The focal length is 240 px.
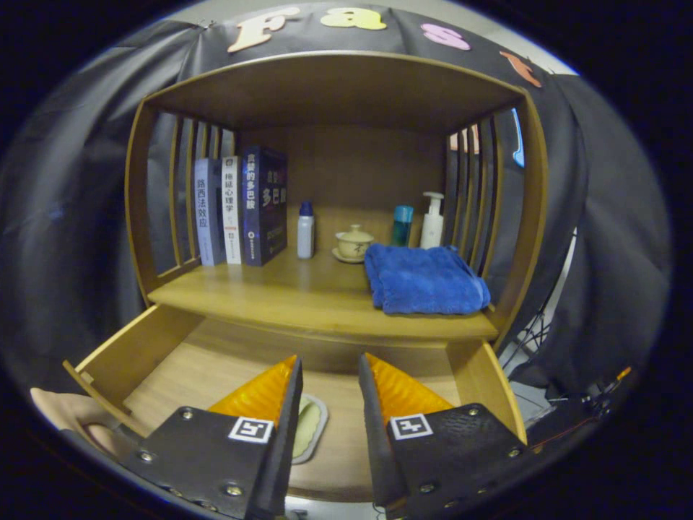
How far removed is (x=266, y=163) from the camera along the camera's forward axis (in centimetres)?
41.4

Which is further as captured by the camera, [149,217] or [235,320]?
[149,217]

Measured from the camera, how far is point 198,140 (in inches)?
14.54

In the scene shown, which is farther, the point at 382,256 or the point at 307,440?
the point at 382,256

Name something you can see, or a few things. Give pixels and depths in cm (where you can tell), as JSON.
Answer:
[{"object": "folded blue towel", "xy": [424, 278], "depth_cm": 30.9}, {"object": "drawer", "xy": [135, 354]}, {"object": "countertop", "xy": [297, 300], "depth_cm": 32.8}]

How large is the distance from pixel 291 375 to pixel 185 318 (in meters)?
0.368

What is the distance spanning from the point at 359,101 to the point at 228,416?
49.9 cm

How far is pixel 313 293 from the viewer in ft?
1.148

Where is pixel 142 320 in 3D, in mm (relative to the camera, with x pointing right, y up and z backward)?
(-310, -102, -248)

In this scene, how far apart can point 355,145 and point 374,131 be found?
0.063 metres

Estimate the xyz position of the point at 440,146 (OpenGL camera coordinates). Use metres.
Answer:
(0.235, 0.322, -0.486)

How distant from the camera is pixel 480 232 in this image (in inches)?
13.90

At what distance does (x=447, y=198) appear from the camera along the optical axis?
0.489 meters

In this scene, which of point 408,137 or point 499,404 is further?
point 408,137

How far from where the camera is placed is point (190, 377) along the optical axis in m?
0.261

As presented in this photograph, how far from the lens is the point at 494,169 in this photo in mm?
287

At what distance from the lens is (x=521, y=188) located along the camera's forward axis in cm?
55.0

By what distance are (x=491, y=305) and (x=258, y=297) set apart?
0.346m
